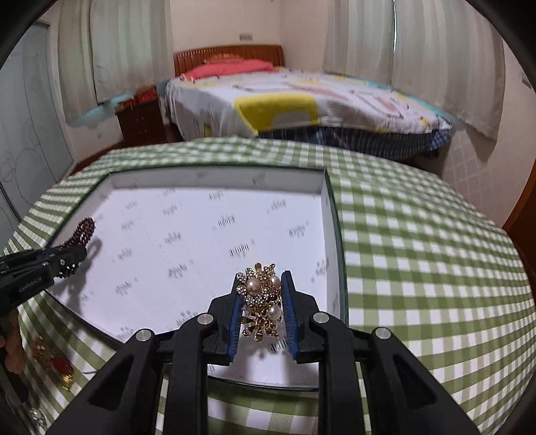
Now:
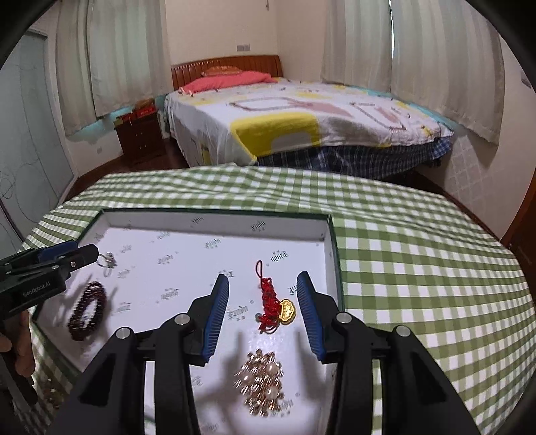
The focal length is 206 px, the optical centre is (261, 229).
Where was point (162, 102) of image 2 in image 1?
[163, 89]
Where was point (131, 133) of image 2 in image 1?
[132, 118]
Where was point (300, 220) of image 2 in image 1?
[299, 174]
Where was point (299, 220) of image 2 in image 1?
[297, 174]
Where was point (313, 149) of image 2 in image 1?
[312, 127]
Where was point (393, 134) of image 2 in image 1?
[390, 120]
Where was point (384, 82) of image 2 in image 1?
[385, 75]
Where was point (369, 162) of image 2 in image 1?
[366, 146]
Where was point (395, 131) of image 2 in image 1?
[392, 118]
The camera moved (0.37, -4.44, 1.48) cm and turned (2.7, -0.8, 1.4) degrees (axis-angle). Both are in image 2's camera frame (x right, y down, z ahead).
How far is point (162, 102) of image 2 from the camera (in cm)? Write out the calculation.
Same point in image 1: (163, 89)
Lens distortion: too large to triangulate
Depth by eye ≈ 172.9 cm
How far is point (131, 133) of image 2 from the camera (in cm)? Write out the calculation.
Same point in image 1: (132, 118)
Lens distortion: too large to triangulate
Depth by eye ≈ 154.6 cm
